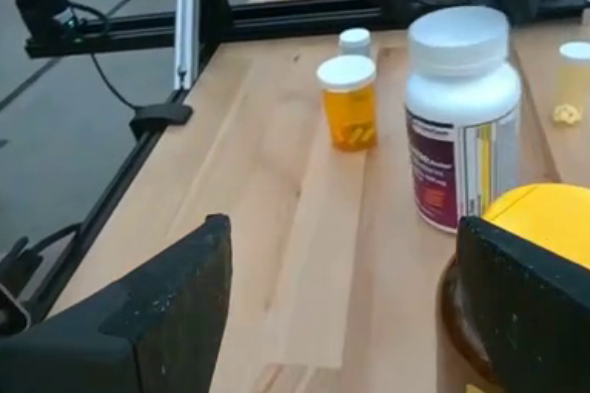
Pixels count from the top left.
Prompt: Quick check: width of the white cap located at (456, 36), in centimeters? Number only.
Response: 5.0

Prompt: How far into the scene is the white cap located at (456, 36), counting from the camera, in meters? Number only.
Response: 0.259

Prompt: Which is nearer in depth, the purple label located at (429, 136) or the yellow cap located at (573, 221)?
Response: yellow cap

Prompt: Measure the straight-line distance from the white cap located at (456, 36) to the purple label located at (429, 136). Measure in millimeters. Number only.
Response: 57

